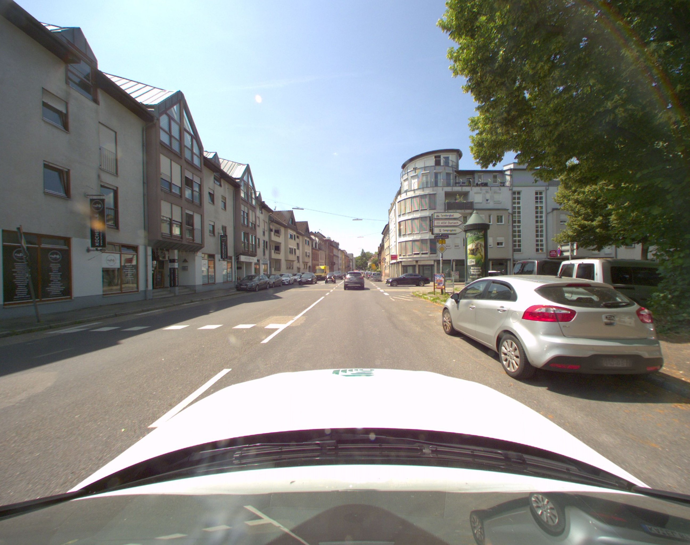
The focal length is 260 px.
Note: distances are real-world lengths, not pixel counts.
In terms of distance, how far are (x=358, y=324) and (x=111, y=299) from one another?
43.3 feet

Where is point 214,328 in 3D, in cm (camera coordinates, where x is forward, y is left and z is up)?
(707, 371, -155)

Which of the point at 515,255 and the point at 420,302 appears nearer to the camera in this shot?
the point at 420,302

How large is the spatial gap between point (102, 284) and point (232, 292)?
8216mm

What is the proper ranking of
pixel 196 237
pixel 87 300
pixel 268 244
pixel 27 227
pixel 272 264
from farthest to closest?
pixel 272 264 > pixel 268 244 > pixel 196 237 > pixel 87 300 > pixel 27 227

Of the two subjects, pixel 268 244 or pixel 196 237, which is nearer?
pixel 196 237

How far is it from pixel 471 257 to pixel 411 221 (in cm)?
1701

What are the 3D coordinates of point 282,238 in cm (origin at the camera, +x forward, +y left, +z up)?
(4528, 1177, 564)

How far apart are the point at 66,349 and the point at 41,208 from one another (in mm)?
8430

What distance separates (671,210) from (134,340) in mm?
12531

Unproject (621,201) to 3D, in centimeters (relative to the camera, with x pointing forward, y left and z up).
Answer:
(686, -723, 182)

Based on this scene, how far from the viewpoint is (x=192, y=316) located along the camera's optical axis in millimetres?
9495

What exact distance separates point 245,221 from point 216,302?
671 inches

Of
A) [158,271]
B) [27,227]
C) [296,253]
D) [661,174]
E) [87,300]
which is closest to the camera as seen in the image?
[661,174]

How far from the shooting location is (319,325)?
731cm

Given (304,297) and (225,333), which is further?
(304,297)

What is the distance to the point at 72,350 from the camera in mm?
5369

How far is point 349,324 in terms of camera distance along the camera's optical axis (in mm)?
7264

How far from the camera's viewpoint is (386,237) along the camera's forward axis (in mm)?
55487

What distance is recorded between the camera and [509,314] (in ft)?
12.5

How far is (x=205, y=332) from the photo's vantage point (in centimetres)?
667

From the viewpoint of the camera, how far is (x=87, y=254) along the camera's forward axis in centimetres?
1167

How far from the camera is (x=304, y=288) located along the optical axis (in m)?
23.6
